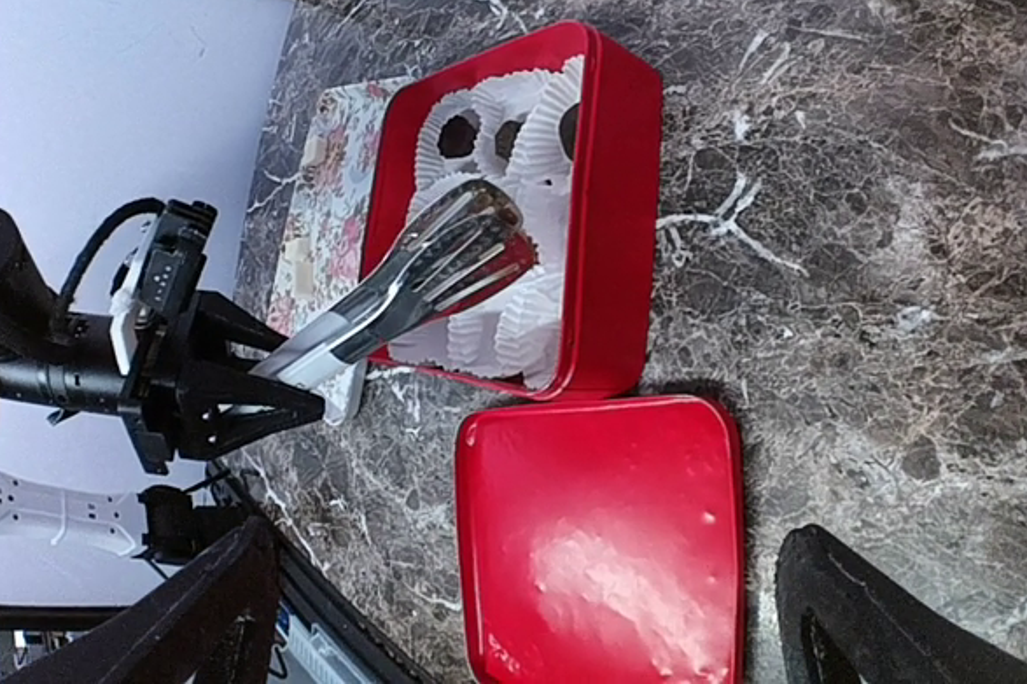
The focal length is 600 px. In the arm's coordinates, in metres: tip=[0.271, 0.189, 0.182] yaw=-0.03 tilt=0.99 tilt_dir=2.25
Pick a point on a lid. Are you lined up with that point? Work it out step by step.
Lid: pixel (600, 508)
Where the gripper would land if lowered straight down: (826, 465)
Error right in the picture: about -0.117 m
Error up in the picture: about -0.023 m
Picture right, in the arm's axes = (cos(yaw), sin(yaw)) = (cos(-0.03), sin(-0.03)) = (1.000, -0.030)
Picture up, in the arm's axes = (-sin(yaw), cos(yaw)) = (0.030, 1.000)
Move = error right * picture right + error up * picture up = -0.117 * (1.000, -0.030) + (-0.023) * (0.030, 1.000) = (-0.118, -0.019) m
Goal = tip + move = (0.271, 0.189) + (-0.118, -0.019) = (0.153, 0.170) m
Distance to move = sqrt((-0.118)^2 + (-0.019)^2) = 0.120 m
Lined up (within 0.02 m)? 0.120 >= 0.02, so no
